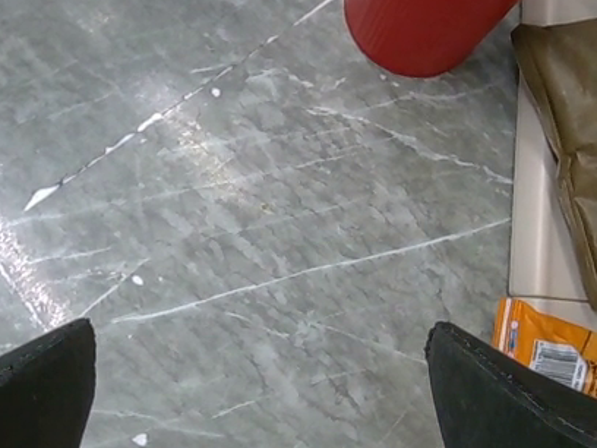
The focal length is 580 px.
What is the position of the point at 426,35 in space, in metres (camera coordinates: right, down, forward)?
(0.081, -0.118, 0.374)

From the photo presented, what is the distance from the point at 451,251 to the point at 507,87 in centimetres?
13.1

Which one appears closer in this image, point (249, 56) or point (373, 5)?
point (373, 5)

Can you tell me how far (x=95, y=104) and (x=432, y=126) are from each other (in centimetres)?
24.0

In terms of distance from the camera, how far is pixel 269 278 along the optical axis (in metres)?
0.399

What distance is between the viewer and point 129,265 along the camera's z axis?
39.0 centimetres

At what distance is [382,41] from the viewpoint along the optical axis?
1.319ft

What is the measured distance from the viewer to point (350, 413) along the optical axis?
39.2 centimetres

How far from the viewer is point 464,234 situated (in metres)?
0.418

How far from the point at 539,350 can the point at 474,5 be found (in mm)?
211

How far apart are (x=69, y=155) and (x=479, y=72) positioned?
30.2 cm

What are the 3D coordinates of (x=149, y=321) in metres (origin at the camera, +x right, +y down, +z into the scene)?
(-0.101, 0.066, 0.386)

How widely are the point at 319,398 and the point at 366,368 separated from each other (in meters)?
0.039

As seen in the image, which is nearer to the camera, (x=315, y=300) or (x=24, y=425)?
(x=24, y=425)

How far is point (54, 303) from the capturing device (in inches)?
14.99

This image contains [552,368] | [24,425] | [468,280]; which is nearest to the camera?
[24,425]

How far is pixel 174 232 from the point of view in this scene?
15.59 inches

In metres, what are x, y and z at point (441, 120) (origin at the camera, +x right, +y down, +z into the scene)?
(0.104, -0.075, 0.429)

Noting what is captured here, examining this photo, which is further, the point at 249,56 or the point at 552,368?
the point at 249,56

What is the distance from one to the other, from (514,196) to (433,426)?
0.174 m

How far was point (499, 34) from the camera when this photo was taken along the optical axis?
0.443m

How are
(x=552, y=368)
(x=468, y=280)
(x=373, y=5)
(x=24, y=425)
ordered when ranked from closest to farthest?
(x=24, y=425) < (x=552, y=368) < (x=373, y=5) < (x=468, y=280)

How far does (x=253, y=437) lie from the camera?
1.254ft
